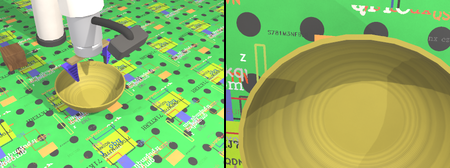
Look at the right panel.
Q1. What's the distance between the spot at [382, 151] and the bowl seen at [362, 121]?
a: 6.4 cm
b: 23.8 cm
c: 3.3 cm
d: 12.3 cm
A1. c

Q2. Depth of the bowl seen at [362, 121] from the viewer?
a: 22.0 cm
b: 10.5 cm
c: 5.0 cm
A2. a

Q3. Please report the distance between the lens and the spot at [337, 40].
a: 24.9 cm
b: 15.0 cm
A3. b

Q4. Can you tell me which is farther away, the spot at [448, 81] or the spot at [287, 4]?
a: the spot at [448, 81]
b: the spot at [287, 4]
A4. b

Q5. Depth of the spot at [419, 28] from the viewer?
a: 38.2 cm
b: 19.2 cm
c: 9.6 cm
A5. b

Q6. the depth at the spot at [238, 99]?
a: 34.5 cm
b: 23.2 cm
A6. b

